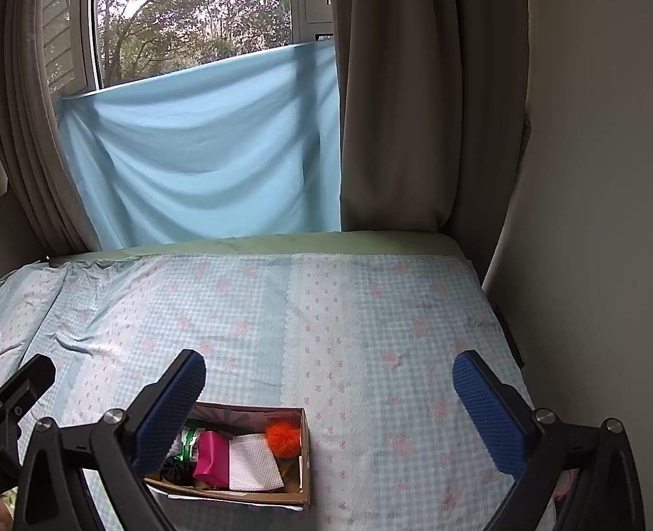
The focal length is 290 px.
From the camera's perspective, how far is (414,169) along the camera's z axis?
0.81 m

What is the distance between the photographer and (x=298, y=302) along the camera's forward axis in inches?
29.54

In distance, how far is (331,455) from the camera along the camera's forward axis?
459mm

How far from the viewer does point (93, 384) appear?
54.3 centimetres

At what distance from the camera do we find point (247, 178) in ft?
3.53

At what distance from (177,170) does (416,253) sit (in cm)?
95.7

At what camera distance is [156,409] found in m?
0.07

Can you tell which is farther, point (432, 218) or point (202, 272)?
point (432, 218)

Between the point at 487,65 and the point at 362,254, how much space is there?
2.276ft

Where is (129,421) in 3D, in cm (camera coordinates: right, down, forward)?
(-6.0, 4.7, 6.4)

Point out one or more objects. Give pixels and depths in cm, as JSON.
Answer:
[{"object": "white cloth", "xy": [253, 466], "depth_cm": 40.3}, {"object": "orange pompom", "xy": [283, 438], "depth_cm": 42.0}, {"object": "box", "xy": [303, 464], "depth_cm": 37.3}]

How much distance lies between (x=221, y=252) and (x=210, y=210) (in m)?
0.34

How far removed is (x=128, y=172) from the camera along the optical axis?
39.72 inches

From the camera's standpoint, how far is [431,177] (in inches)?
31.97

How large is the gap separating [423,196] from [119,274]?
107.3 centimetres

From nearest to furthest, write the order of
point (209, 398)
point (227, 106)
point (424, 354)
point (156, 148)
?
point (209, 398), point (424, 354), point (227, 106), point (156, 148)

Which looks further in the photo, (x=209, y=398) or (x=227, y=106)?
(x=227, y=106)

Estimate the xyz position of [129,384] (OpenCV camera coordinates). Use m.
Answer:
(-0.488, 0.290, 0.558)
